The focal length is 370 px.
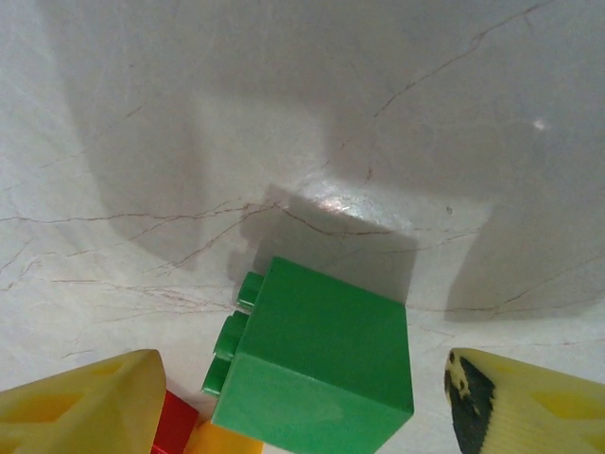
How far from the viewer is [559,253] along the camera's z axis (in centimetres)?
8.4

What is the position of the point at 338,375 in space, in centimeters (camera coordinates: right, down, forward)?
(0.8, 3.0, 7.6)

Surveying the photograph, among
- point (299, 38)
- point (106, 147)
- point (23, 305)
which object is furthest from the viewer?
point (23, 305)

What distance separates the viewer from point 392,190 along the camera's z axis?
8.3cm

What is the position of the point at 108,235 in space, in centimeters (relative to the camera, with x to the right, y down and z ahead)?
(-5.4, 0.2, 10.5)

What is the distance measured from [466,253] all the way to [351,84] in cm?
4.8

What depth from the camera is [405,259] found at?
9.2 cm

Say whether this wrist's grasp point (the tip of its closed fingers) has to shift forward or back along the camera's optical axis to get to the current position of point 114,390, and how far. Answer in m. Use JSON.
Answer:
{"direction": "back", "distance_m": 0.022}

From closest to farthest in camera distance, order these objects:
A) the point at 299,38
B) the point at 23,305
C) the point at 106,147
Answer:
the point at 299,38 < the point at 106,147 < the point at 23,305

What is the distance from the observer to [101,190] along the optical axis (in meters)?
0.10

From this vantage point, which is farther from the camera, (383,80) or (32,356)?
(32,356)

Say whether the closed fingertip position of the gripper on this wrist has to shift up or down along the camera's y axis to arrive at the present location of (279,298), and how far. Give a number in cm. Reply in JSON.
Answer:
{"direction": "up", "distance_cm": 1.9}

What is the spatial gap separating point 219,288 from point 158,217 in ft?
0.09

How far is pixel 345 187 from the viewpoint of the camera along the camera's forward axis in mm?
84

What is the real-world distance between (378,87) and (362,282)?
4.9 centimetres

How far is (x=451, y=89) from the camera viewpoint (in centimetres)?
7.0

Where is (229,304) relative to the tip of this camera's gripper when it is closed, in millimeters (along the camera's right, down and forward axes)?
(-22, -12, 19)

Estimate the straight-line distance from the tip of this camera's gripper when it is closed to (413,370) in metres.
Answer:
0.04

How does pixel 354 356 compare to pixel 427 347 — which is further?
pixel 427 347

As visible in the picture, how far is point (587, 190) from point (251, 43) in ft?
0.24

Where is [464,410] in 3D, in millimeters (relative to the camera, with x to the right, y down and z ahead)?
(37, 41, 83)

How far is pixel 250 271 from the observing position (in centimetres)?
10.0

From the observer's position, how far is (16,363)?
0.504 feet

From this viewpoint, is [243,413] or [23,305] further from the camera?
[23,305]

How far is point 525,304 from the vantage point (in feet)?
0.31

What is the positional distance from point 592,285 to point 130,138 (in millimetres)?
114

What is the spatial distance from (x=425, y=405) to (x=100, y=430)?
98 millimetres
